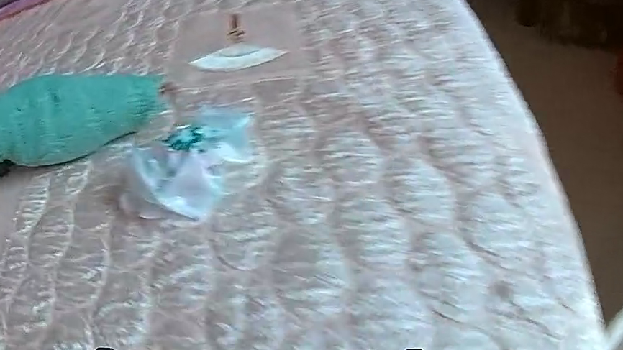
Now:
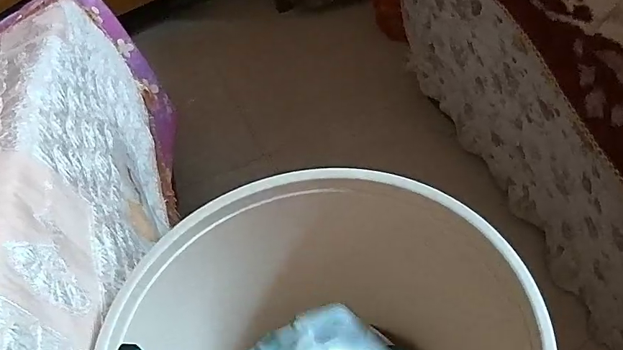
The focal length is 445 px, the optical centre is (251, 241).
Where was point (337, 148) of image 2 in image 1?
[577, 196]
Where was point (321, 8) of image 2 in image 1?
[562, 38]
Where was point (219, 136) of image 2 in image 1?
hidden
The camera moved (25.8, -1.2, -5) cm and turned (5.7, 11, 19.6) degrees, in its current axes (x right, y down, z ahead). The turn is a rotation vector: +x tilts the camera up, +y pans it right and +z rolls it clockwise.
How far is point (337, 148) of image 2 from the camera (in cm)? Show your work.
In image 1: (577, 196)
Lens distortion: too large to triangulate
Depth by eye ≈ 83.1 cm
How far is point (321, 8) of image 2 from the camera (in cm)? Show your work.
In image 1: (562, 38)
Lens distortion: too large to triangulate
Depth by eye ≈ 120.8 cm
